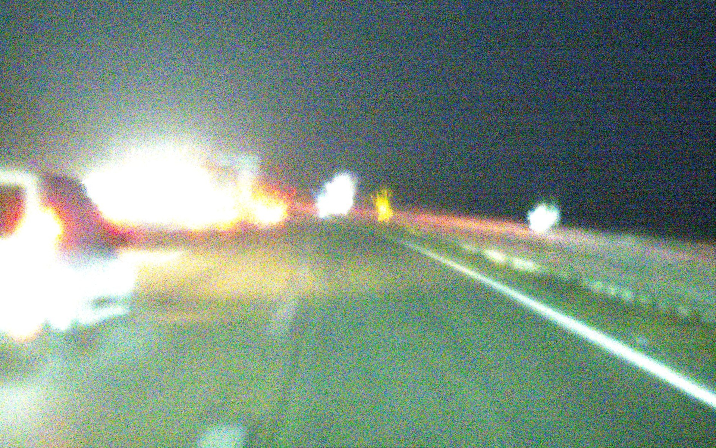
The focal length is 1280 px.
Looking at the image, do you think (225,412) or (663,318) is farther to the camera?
(663,318)

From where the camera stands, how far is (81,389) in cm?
1007

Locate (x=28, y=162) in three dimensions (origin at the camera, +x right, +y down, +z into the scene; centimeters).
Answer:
(-264, -45, 1029)

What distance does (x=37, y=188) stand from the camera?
428 inches

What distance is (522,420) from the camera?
906 cm

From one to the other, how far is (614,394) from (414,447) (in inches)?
111

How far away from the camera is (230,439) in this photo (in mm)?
8096

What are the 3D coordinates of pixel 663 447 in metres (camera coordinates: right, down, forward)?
(1.94, 1.43, 8.05)

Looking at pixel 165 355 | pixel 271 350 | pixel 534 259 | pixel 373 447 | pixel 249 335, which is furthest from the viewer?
pixel 534 259

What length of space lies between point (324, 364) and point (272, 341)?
2.07 m

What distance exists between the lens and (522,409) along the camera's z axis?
956 centimetres

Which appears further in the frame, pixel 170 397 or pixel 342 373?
pixel 342 373

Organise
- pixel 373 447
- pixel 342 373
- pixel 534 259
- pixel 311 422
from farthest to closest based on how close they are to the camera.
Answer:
pixel 534 259
pixel 342 373
pixel 311 422
pixel 373 447

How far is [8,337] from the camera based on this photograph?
986 cm

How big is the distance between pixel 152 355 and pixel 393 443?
4610mm

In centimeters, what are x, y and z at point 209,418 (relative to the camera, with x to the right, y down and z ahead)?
(-100, 135, 874)

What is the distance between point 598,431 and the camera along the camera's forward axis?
863 cm

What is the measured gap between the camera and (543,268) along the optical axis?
88.9ft

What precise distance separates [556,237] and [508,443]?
55.3ft

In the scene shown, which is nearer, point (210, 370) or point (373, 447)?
point (373, 447)

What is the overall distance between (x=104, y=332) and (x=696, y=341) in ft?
19.5

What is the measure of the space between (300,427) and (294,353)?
379cm

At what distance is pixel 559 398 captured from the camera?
32.3 ft
